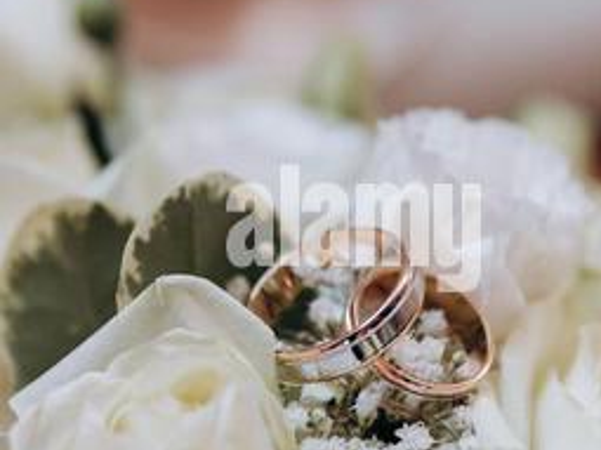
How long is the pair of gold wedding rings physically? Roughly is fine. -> Around 0.03 m, longest side.
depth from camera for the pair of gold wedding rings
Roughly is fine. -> 0.26 m.
